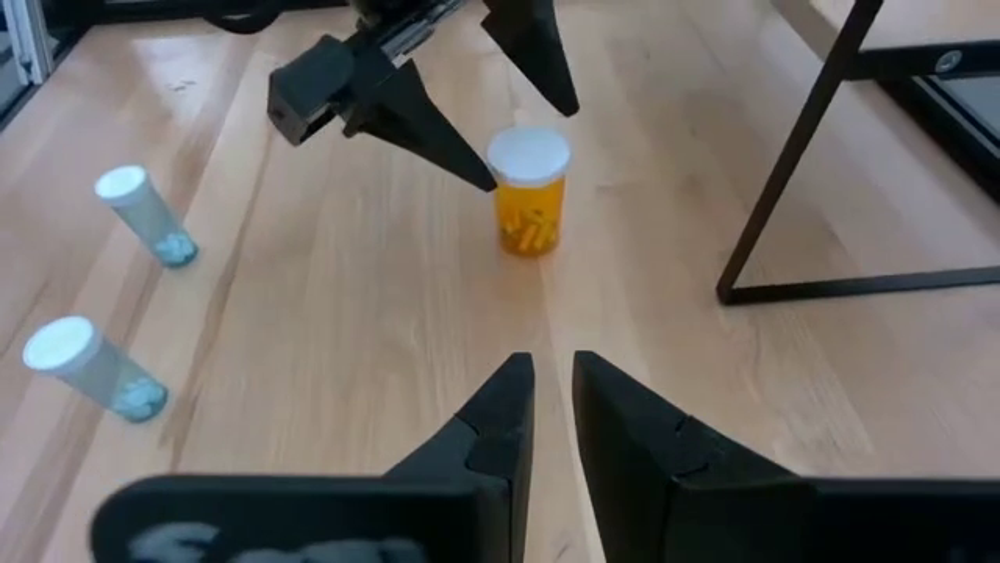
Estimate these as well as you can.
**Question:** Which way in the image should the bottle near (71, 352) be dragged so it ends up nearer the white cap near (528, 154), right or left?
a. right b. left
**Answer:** a.

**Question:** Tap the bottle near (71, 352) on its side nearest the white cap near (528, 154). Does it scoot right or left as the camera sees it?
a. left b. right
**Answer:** a.

